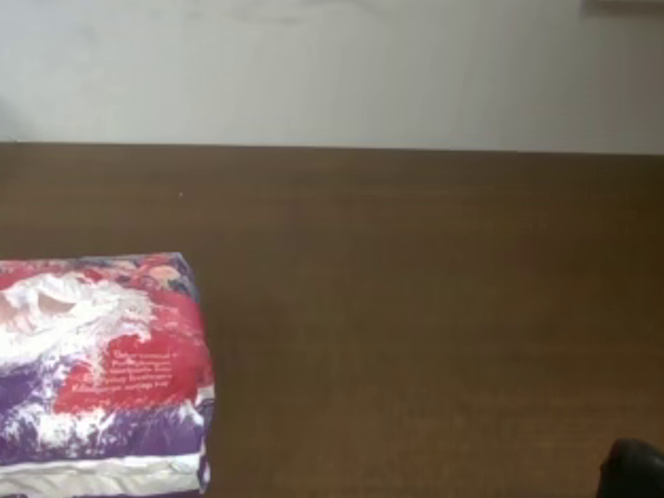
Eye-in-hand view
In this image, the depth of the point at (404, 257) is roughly 48.7 cm.
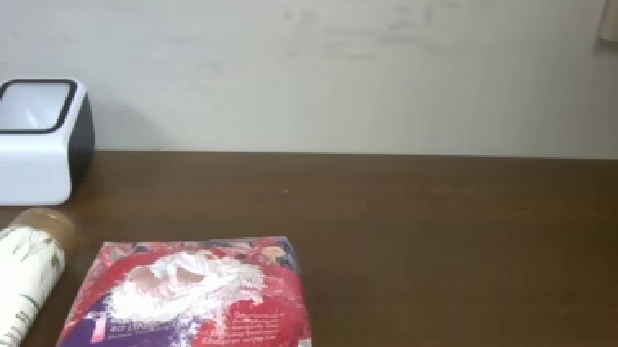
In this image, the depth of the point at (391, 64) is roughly 59.3 cm.
